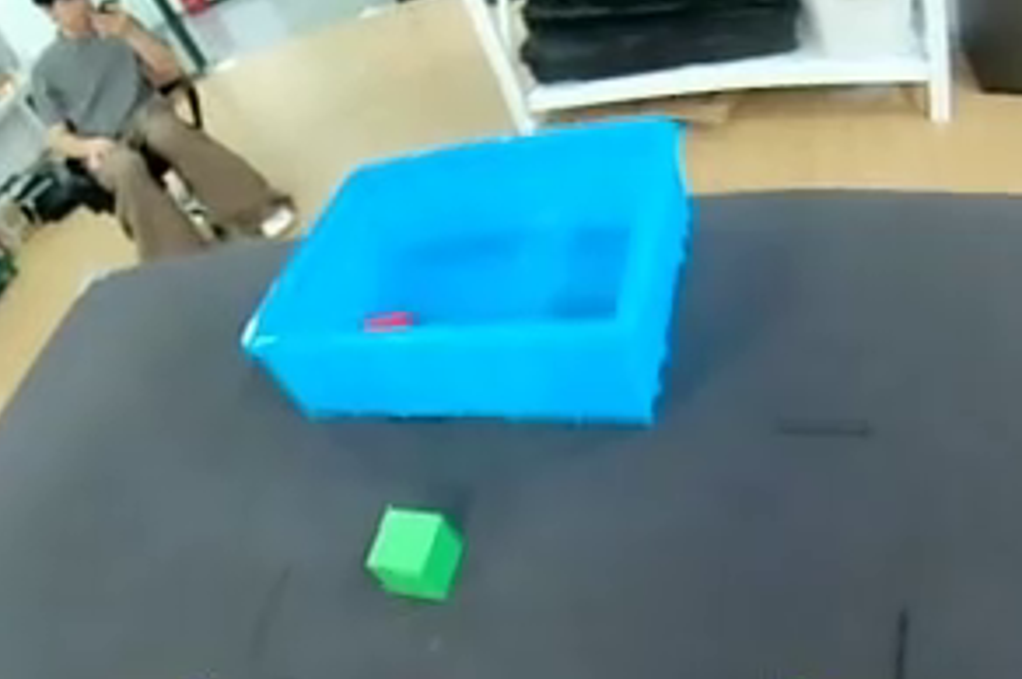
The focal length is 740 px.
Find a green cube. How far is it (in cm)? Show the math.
Location: (414, 551)
Opposite edges: (401, 596), (428, 513)
Size in the image = sqrt((428 - 401)^2 + (596 - 513)^2) = 87 px
Actual size: about 4.1 cm
Depth = focal length * actual size / size in the image = 740 * 4.1 / 87 = 34.9 cm
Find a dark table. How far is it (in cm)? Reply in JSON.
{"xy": [1016, 512], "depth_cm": 26.5}
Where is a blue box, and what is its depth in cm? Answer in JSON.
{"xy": [460, 376], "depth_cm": 36.7}
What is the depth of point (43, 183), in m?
3.062
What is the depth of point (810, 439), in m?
0.324
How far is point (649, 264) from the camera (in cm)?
33.2
